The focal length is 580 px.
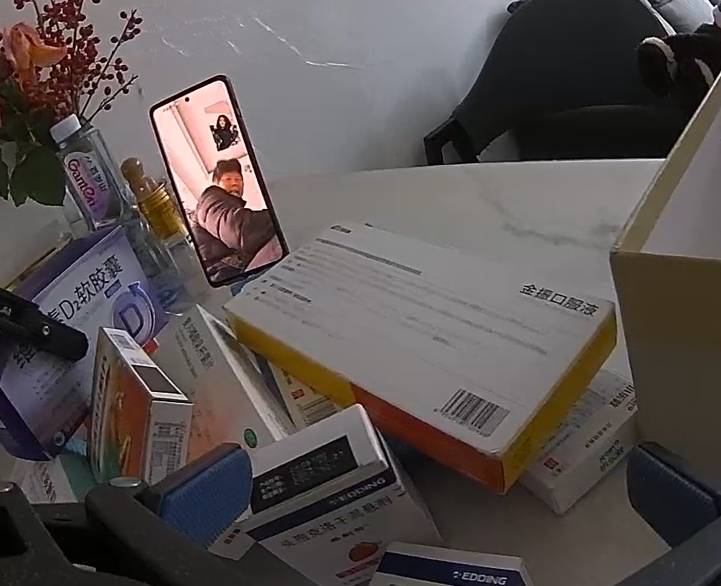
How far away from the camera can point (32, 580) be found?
59 millimetres

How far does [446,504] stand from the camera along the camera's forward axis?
0.265m

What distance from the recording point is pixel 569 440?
245 mm

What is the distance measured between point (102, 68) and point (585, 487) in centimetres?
61.5

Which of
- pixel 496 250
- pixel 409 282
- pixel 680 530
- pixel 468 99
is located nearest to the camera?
pixel 680 530

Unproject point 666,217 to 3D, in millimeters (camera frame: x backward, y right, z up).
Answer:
(-216, 125, 32)

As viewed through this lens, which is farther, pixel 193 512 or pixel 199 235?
pixel 199 235

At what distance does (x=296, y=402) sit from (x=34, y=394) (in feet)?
0.517

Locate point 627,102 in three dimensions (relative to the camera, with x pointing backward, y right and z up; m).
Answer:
(-1.061, 0.534, 0.396)

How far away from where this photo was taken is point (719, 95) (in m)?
0.279

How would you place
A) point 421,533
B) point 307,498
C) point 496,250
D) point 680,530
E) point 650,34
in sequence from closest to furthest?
point 680,530 → point 307,498 → point 421,533 → point 496,250 → point 650,34

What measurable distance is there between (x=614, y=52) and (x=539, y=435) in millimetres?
1025

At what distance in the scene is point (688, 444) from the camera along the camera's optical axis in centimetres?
20.6

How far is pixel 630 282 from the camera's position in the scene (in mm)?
182

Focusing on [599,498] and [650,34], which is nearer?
[599,498]

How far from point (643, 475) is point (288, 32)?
925 mm

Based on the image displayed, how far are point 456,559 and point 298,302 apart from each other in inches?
6.16

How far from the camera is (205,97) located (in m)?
0.447

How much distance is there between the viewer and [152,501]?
9.4 cm

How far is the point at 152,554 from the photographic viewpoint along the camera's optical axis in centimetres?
7.0

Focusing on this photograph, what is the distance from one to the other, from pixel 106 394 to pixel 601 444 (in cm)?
24.9

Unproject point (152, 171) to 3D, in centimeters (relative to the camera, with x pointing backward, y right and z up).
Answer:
(-75.8, -28.9, 16.5)

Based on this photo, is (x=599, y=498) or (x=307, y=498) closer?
(x=307, y=498)
